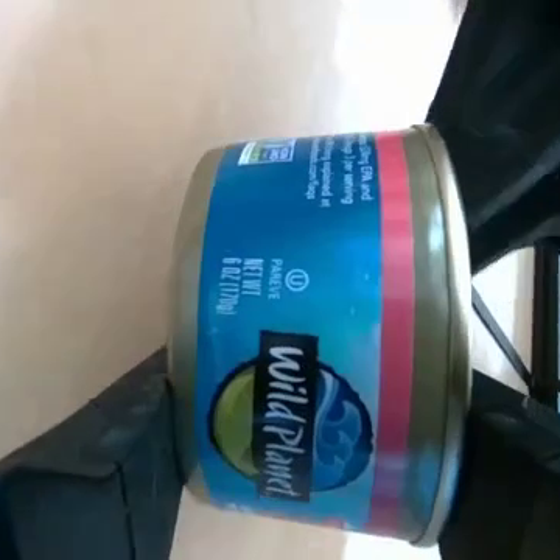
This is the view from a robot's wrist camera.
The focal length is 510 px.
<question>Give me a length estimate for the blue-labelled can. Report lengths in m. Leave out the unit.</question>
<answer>0.067</answer>
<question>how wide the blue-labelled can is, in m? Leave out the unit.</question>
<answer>0.044</answer>
